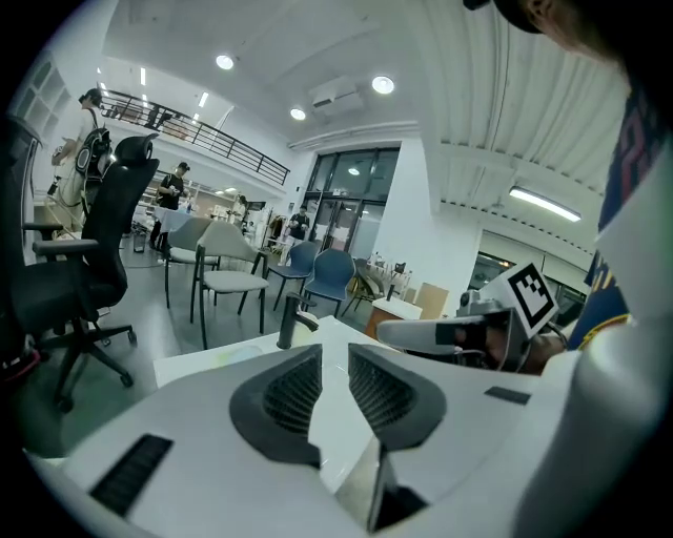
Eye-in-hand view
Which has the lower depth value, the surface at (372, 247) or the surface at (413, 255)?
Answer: The surface at (413, 255)
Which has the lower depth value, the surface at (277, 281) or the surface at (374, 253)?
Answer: The surface at (277, 281)
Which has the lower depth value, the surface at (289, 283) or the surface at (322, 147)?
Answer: The surface at (289, 283)
